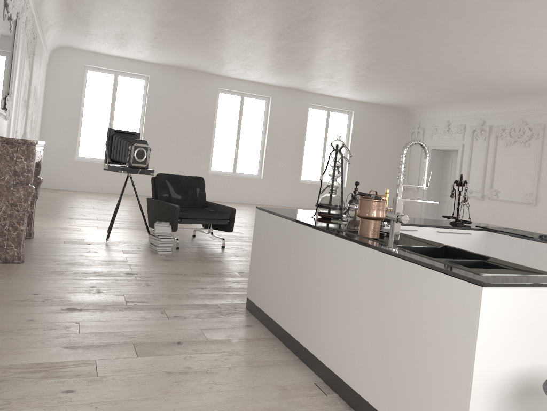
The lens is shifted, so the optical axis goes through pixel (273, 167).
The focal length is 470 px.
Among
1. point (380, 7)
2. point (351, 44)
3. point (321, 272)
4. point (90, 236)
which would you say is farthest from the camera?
point (351, 44)

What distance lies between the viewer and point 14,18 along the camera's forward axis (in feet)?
18.4

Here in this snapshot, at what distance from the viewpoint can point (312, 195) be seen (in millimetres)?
15841

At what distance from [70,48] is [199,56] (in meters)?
3.70

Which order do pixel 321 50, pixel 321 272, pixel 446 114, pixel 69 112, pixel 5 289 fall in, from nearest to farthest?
pixel 321 272 → pixel 5 289 → pixel 321 50 → pixel 69 112 → pixel 446 114

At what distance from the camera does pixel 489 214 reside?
13.4m

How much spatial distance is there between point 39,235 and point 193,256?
210 centimetres

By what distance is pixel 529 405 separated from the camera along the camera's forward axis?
1.96m

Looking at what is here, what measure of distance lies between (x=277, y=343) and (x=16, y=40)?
16.8ft

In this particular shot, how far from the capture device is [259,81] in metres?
14.6

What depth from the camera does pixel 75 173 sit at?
1293 cm

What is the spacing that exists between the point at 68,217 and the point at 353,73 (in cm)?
748

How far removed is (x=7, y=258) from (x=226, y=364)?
2.96 m

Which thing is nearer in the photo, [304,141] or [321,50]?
[321,50]

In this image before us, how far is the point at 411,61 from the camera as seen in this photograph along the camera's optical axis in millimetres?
10147

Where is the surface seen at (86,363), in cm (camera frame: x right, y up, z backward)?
(-108, -112, -271)

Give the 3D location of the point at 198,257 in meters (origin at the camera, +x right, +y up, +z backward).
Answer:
(-0.95, -1.13, -5.99)

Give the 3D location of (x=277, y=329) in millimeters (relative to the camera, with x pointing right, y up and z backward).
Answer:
(29, -1189, -3468)

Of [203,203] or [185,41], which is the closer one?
[203,203]

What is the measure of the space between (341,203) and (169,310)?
163cm

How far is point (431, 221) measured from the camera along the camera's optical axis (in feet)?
15.0

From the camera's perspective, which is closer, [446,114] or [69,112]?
[69,112]

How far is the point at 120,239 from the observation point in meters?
6.59
